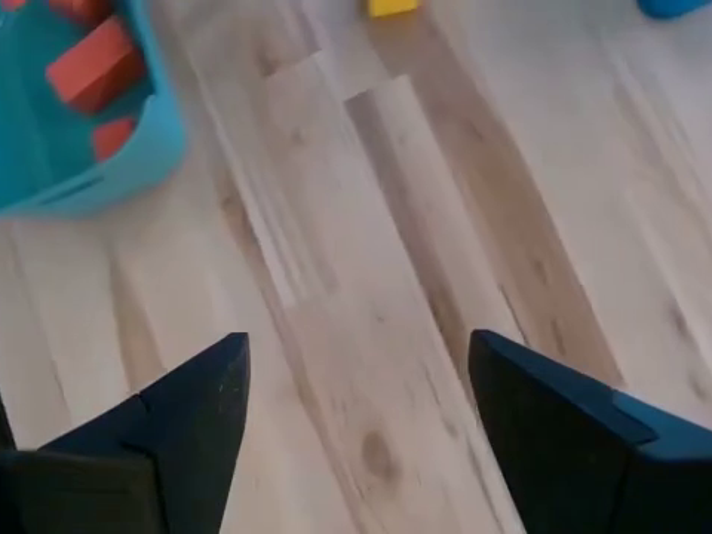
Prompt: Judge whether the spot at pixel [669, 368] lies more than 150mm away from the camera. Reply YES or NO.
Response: YES

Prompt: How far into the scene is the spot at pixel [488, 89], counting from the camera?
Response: 307mm

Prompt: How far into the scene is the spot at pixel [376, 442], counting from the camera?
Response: 303mm

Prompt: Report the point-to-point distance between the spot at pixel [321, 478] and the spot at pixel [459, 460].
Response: 87mm

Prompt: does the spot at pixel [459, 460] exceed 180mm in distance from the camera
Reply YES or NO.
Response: YES

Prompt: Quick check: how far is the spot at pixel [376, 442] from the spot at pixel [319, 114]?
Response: 214mm

